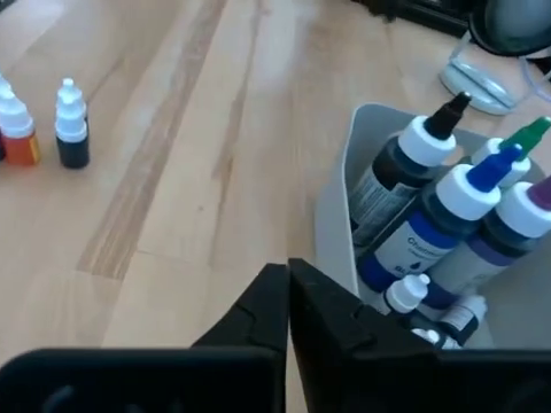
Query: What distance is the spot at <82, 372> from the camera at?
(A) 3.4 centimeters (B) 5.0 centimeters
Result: (A) 3.4 centimeters
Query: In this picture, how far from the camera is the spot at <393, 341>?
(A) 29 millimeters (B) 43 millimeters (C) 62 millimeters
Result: (C) 62 millimeters
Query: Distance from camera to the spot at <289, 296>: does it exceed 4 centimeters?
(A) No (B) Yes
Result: (B) Yes
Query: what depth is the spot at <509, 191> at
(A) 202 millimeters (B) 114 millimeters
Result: (A) 202 millimeters
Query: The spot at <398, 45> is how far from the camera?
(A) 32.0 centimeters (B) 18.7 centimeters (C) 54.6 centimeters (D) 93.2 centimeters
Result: (C) 54.6 centimeters
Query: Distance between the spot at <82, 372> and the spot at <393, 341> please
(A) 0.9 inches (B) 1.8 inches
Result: (B) 1.8 inches
